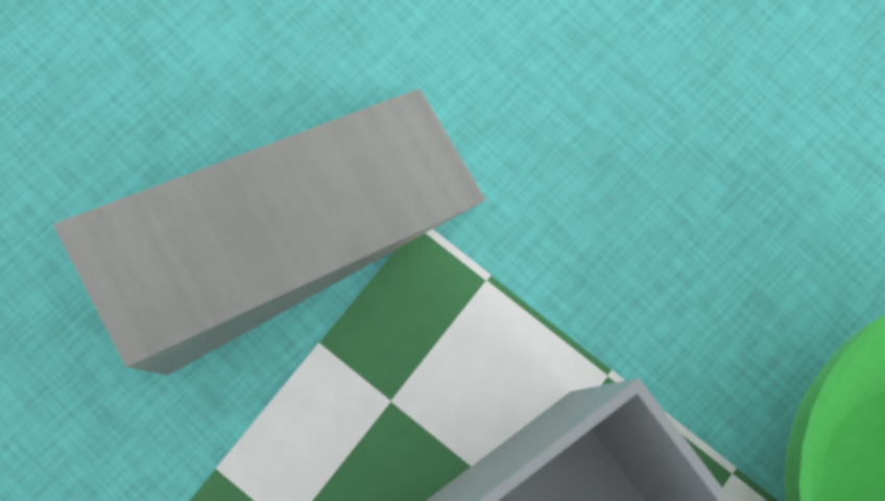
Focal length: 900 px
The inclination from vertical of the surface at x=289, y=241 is 69 degrees.
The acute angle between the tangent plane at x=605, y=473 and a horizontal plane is 0 degrees.
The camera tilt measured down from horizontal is 79 degrees.
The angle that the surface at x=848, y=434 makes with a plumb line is 82 degrees.
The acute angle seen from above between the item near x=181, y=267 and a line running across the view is 30 degrees.
